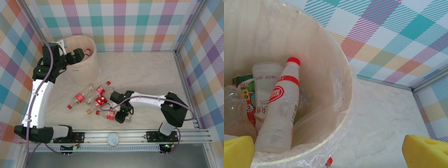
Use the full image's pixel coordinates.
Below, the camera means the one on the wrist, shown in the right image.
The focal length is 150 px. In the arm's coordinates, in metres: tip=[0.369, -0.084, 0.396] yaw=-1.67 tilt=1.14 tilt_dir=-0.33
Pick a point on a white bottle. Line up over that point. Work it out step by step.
White bottle: pixel (280, 116)
Going straight down, the gripper lands at: (292, 163)
Offset right in the picture ≈ -0.007 m
Offset up in the picture ≈ 0.081 m
Picture right, in the arm's axes = (cos(yaw), sin(yaw)) = (cos(-1.67), sin(-1.67)) = (-0.099, -0.995)
Picture up, in the arm's axes = (-sin(yaw), cos(yaw)) = (0.995, -0.099)
Move = offset right × picture right + offset up × picture up = -0.007 × (-0.099, -0.995) + 0.081 × (0.995, -0.099) = (0.081, -0.001) m
Goal = tip + move = (0.369, -0.084) + (0.081, -0.001) = (0.450, -0.085) m
Length of the move = √(0.081² + (-0.001)²) = 0.081 m
Lined up already (within 0.02 m)? 0.081 ≥ 0.02, so no
